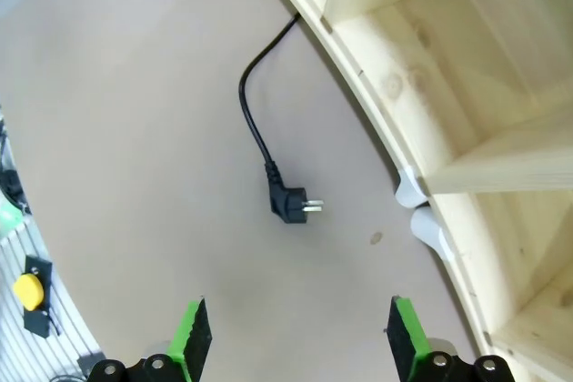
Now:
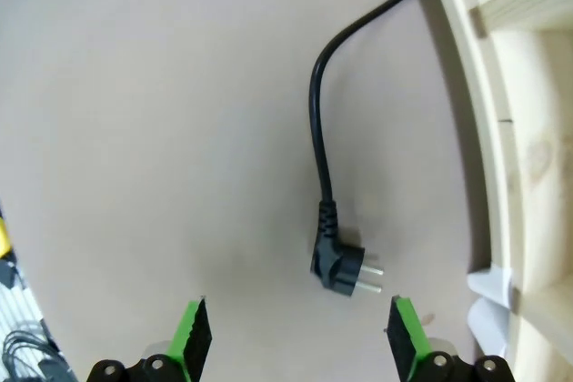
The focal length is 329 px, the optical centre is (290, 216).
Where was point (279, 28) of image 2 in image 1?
[216, 71]
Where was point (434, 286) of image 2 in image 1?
[371, 209]
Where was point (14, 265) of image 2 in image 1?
[47, 313]
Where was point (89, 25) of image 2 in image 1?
[95, 96]
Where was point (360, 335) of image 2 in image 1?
[328, 261]
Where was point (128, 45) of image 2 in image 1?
[125, 103]
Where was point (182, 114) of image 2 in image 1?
[168, 137]
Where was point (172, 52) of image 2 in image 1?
[154, 101]
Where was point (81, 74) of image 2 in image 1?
[96, 128]
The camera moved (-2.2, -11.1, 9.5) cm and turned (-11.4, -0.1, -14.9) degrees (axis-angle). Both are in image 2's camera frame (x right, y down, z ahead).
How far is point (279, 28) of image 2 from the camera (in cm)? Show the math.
In image 1: (216, 71)
Lens distortion: too large to triangulate
Depth by eye ≈ 20.5 cm
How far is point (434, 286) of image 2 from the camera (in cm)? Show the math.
In image 1: (371, 209)
Lens distortion: too large to triangulate
Depth by eye ≈ 24.9 cm
